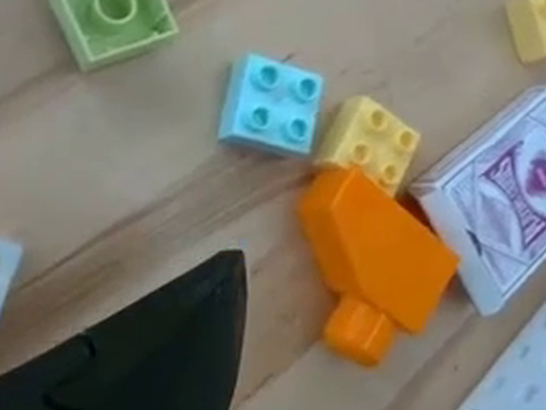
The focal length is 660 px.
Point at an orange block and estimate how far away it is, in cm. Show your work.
Position in the image: (386, 262)
Edge pixels: (299, 217), (423, 326)
Apparent size = sqrt((423 - 299)^2 + (326 - 217)^2) = 165 px
True size: about 6.5 cm
Depth = focal length * true size / apparent size = 660 * 6.5 / 165 = 26.0 cm
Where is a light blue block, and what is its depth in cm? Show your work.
Position in the image: (276, 90)
Edge pixels: (228, 96), (315, 114)
Apparent size = sqrt((315 - 228)^2 + (114 - 96)^2) = 89 px
True size: about 3.4 cm
Depth = focal length * true size / apparent size = 660 * 3.4 / 89 = 25.2 cm
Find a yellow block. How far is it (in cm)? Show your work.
Position in the image: (371, 141)
Edge pixels: (333, 126), (408, 164)
Apparent size = sqrt((408 - 333)^2 + (164 - 126)^2) = 84 px
True size: about 3.5 cm
Depth = focal length * true size / apparent size = 660 * 3.5 / 84 = 27.5 cm
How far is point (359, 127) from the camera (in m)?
0.266
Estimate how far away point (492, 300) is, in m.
0.295
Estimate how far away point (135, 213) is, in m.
0.238
